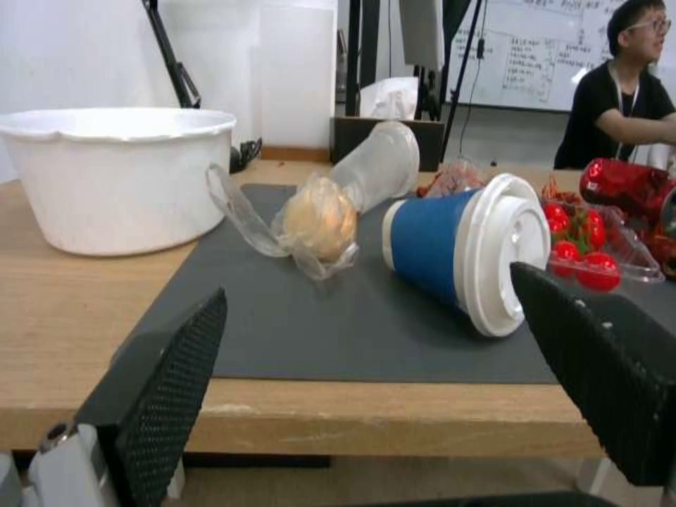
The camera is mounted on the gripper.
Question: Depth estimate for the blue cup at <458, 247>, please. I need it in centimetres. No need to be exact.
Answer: 23

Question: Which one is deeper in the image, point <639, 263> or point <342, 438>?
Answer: point <639, 263>

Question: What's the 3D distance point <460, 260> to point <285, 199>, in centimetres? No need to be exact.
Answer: 32

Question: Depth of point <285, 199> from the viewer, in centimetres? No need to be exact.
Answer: 51

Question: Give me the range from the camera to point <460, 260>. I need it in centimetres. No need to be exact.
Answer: 23

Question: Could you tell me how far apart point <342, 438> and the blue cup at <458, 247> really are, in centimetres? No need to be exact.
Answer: 12

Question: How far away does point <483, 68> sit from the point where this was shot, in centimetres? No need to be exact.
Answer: 241

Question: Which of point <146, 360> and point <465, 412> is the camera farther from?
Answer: point <465, 412>

